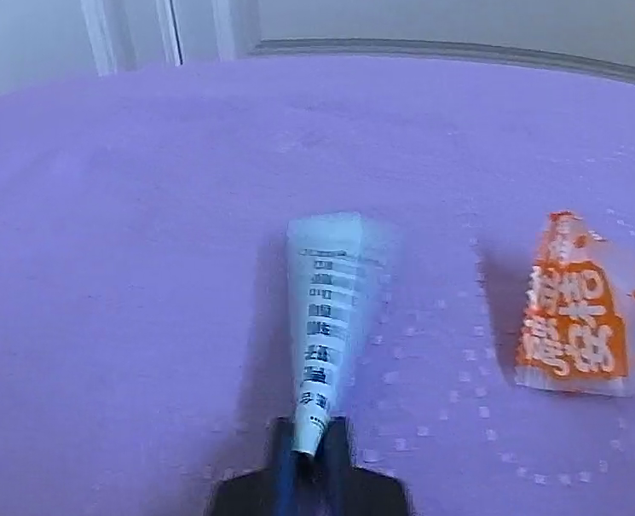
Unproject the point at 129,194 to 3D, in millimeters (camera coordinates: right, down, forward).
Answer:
(-76, -27, 203)

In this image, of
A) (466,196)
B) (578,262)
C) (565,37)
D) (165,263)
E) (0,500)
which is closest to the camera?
(0,500)

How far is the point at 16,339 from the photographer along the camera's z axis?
0.503 feet

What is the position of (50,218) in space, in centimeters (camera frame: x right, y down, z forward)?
(-10.9, -1.8, 19.6)

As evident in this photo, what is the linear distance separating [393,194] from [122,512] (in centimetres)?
14.4

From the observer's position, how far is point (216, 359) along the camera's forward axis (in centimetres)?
14.7

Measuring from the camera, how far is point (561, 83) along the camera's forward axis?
27.1cm

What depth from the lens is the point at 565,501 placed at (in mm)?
112

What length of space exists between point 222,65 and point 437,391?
0.225 metres

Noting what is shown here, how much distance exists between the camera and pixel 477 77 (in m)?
0.270

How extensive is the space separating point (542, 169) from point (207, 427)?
0.170 meters

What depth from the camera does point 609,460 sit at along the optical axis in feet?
0.389

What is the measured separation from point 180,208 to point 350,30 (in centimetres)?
44.4

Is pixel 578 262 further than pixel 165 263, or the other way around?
pixel 165 263

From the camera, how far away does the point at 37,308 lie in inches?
6.41

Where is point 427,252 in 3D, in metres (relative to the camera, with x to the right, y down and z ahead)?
(0.037, -0.002, 0.175)

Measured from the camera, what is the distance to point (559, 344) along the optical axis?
13.9cm

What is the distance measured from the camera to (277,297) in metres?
0.163

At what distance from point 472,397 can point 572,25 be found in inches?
22.37

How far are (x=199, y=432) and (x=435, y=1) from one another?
54.1 centimetres

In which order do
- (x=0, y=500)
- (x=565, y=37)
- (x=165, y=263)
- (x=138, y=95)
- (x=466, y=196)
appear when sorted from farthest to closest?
(x=565, y=37) > (x=138, y=95) > (x=466, y=196) > (x=165, y=263) > (x=0, y=500)

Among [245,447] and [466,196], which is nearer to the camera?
[245,447]

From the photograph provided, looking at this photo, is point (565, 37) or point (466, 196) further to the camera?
point (565, 37)
